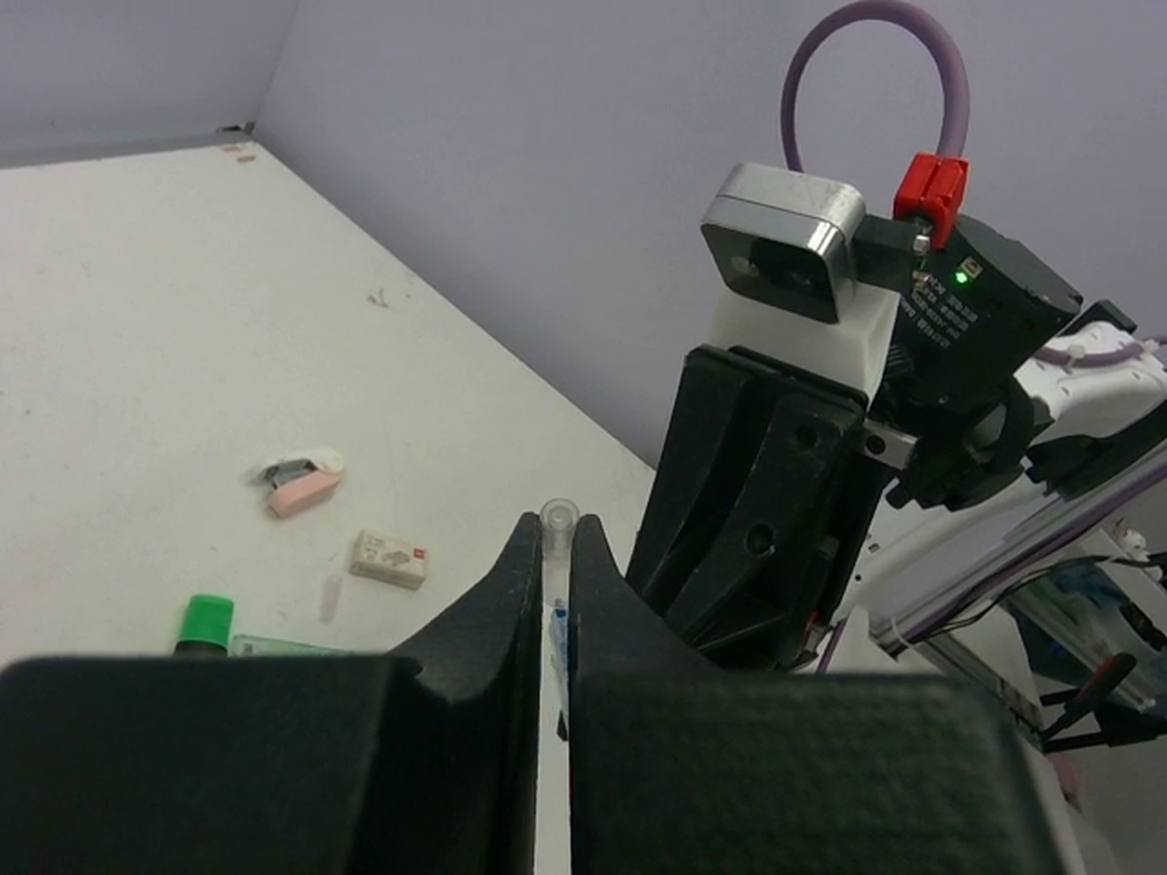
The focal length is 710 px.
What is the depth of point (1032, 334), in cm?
24.8
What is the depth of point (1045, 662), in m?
1.325
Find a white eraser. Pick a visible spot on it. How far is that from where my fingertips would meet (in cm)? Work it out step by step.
Where the fingertips would meet: pixel (555, 560), depth: about 14.8 cm
White eraser: pixel (391, 560), depth: about 53.6 cm
Forward = object depth - fingertip depth = 53.6 - 14.8 = 38.8 cm
Right of the fingertips: about -14.6 cm
Down from the fingertips: about 6.4 cm
Straight-line distance = sqrt(forward^2 + right^2 + down^2) = sqrt(38.8^2 + (-14.6)^2 + 6.4^2) = 41.9 cm
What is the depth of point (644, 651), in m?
0.080
